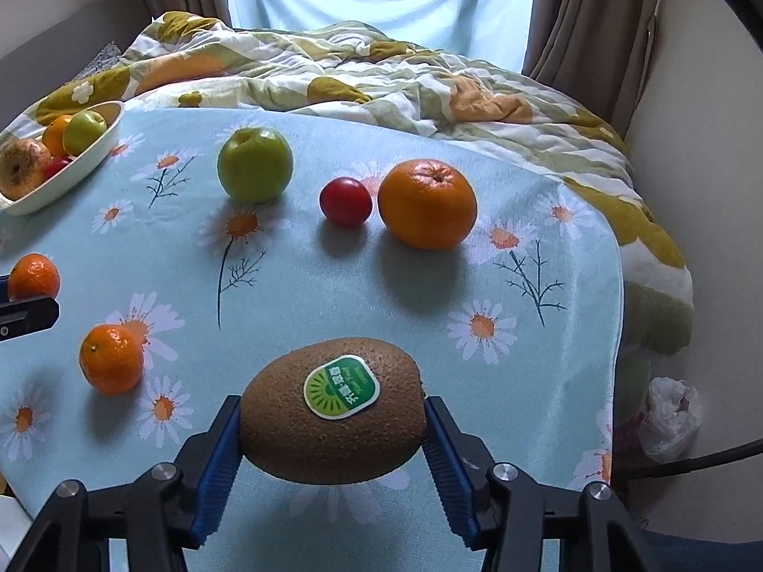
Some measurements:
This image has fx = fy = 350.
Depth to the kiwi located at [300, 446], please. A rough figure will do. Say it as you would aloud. nine centimetres
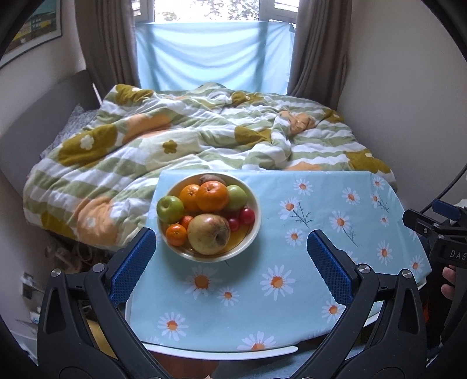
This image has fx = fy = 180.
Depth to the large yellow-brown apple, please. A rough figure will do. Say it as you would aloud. twenty-six centimetres
